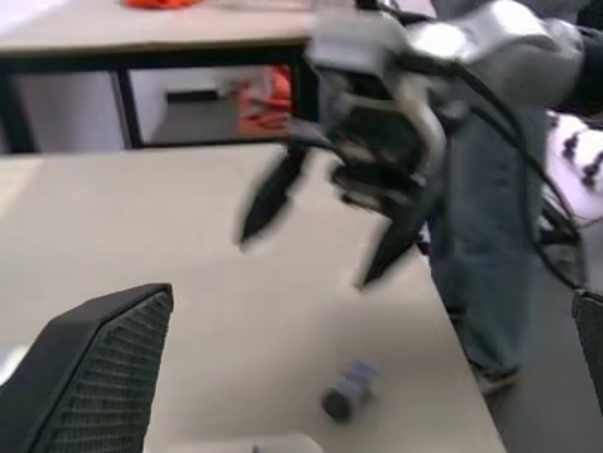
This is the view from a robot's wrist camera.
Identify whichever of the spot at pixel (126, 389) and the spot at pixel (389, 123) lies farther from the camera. spot at pixel (389, 123)
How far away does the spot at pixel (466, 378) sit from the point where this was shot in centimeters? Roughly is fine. 37
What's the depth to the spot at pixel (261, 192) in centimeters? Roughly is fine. 39
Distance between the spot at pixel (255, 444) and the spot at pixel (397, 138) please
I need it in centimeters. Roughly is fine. 19
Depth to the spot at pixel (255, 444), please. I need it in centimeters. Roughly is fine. 32
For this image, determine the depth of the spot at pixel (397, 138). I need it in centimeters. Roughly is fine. 34
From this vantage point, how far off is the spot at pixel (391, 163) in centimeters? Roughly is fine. 35
